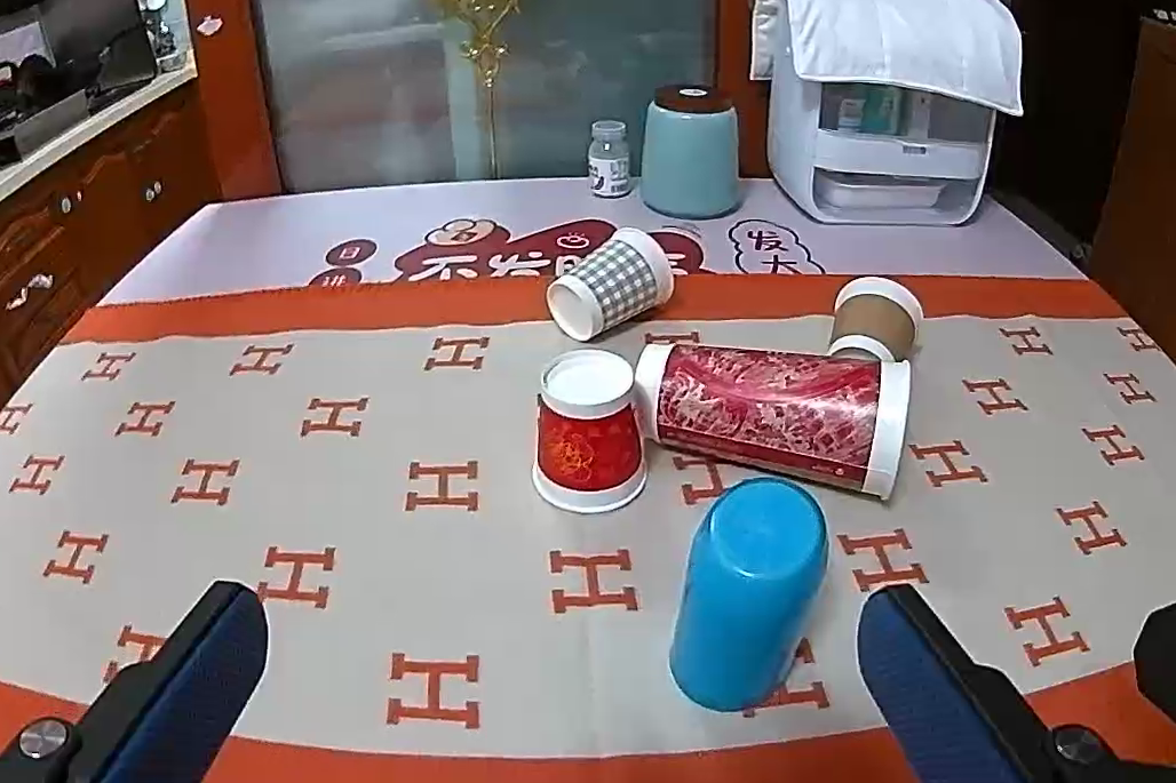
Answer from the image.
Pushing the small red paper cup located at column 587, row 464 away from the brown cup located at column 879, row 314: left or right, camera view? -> Left
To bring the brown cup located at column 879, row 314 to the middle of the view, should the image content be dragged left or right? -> Left
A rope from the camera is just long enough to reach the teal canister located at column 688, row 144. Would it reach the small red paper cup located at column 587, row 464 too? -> Yes
